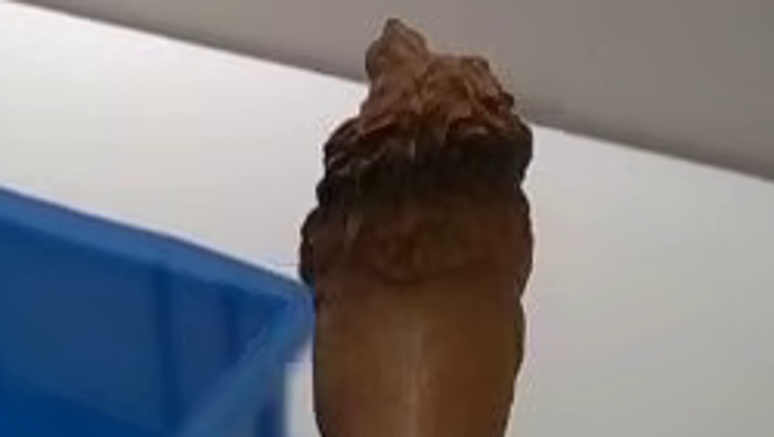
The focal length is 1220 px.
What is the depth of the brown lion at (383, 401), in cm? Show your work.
Actual size ≈ 2.6 cm
Endpoints: (314, 401), (512, 401)
Size in the image = 512 − 314 = 198 px
Depth = focal length × actual size / size in the image = 1220 × 2.6 / 198 = 16.0 cm
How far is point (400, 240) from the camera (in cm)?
16.3
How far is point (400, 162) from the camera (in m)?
0.163
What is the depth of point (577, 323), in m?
0.446
